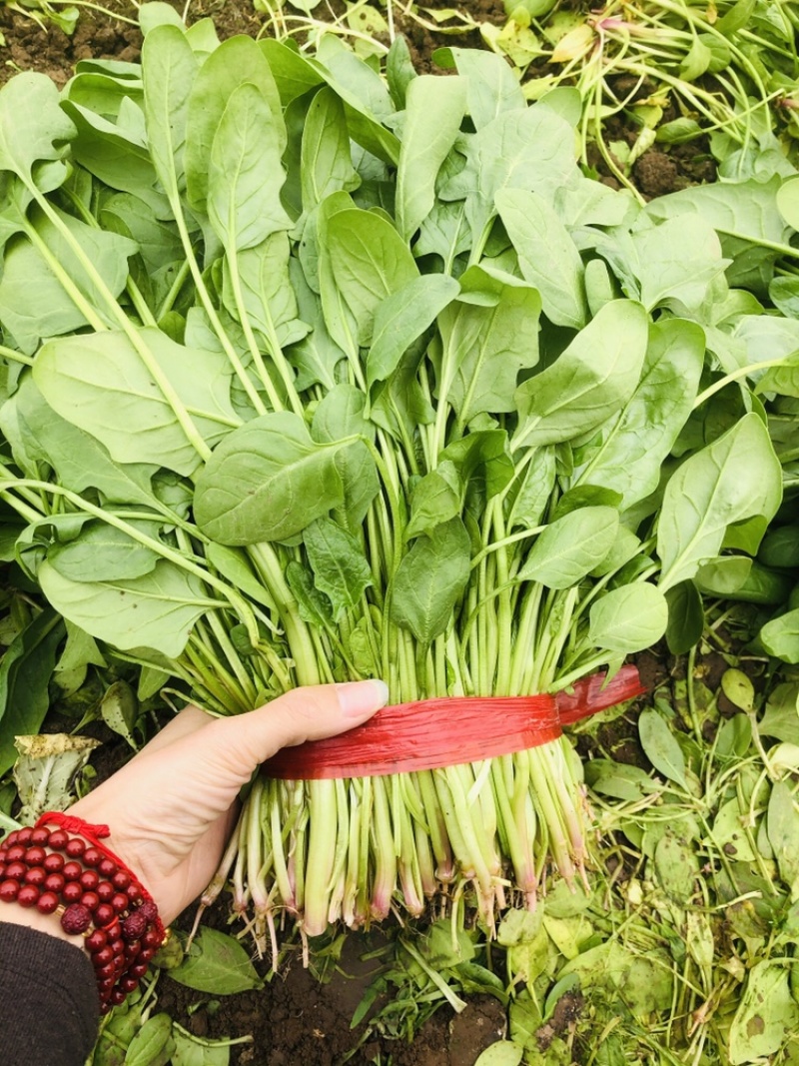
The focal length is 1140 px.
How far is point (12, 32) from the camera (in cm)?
56.0
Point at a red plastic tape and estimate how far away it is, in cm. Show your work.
Location: (450, 730)
Opposite edges: (266, 772), (642, 688)
Span in the image = √((642 − 266)² + (772 − 688)²) = 385 px
True span ≈ 14.9 cm
Depth = focal length × true span / span in the image = 1140 × 14.9 / 385 = 44.1 cm
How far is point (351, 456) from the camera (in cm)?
41.3
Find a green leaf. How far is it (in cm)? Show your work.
Location: (133, 394)
Opposite edges: (35, 366), (234, 421)
Span in the image = √((234 − 35)² + (421 − 366)²) = 206 px
True span ≈ 7.4 cm
Depth = focal length × true span / span in the image = 1140 × 7.4 / 206 = 41.0 cm
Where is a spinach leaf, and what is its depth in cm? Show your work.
Location: (717, 497)
Opposite edges: (659, 584), (766, 431)
Span in the image = √((766 − 659)² + (584 − 431)²) = 187 px
True span ≈ 7.4 cm
Depth = focal length × true span / span in the image = 1140 × 7.4 / 187 = 45.1 cm
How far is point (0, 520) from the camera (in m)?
0.47
